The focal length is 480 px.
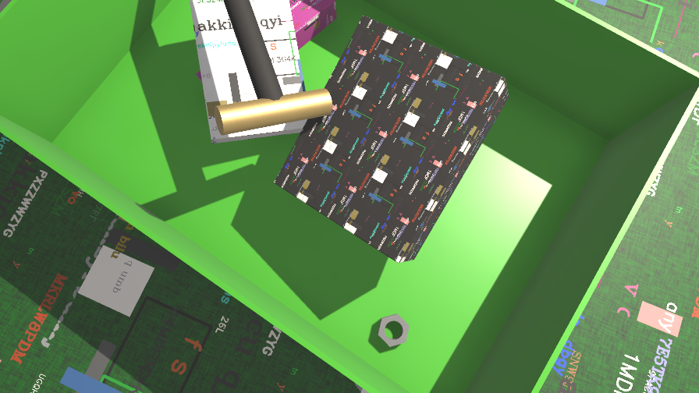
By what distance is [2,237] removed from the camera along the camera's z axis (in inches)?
23.17

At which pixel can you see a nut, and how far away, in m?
(402, 334), 0.536 m

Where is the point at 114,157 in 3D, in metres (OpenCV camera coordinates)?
(-0.298, -0.049, 0.606)

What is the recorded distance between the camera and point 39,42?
0.515 metres

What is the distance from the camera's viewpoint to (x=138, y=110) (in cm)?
62.0

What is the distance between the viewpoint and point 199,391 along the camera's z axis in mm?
545

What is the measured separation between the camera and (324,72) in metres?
0.628

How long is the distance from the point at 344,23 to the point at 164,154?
11.48 inches

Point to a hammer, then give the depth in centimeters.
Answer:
(264,83), 45.3 centimeters

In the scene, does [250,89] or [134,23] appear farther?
[134,23]

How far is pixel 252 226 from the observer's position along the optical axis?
22.98 inches

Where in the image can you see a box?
[392,137]

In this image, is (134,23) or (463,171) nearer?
(463,171)

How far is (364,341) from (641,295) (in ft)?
1.081

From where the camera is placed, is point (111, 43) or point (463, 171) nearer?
point (463, 171)

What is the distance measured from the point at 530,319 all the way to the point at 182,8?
0.586m

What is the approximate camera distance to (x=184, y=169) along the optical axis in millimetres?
601

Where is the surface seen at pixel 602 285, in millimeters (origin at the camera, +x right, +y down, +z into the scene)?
(299, 105, 564)

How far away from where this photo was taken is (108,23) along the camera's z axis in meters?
0.583

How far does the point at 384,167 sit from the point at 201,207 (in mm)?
254
